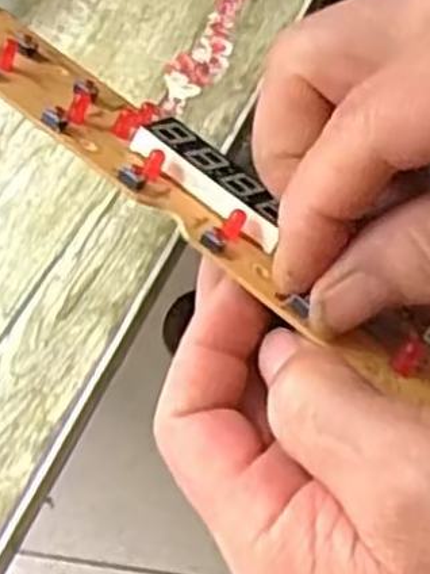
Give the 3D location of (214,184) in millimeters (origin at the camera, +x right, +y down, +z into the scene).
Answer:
(0, -28, 251)

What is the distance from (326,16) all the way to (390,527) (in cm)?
11.9

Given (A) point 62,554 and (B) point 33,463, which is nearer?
(B) point 33,463

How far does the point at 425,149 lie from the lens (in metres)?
0.20

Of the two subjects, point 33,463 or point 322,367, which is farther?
point 33,463

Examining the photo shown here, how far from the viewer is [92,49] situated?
388mm

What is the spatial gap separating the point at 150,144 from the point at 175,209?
0.02 meters

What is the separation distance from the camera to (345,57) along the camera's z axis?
21.8cm

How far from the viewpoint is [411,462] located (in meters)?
0.19

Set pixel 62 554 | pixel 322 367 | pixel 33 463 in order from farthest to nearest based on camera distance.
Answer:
pixel 62 554 > pixel 33 463 > pixel 322 367

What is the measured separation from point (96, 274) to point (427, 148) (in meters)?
0.17

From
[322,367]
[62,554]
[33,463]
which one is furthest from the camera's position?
[62,554]

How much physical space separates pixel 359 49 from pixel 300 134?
2.6 centimetres

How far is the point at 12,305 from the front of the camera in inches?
13.26

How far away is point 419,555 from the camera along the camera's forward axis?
0.19 m

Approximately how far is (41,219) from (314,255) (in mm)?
160

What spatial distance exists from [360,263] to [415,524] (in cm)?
6.2

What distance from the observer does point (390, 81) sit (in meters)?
0.20

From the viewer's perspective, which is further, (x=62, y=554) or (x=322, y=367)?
(x=62, y=554)

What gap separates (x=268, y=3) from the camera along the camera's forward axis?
396 millimetres

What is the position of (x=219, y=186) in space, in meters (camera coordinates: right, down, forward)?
(0.001, -0.028, 0.251)

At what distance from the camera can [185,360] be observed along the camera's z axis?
238 mm

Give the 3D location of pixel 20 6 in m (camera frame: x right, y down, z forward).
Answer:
(-0.087, -0.126, 0.397)
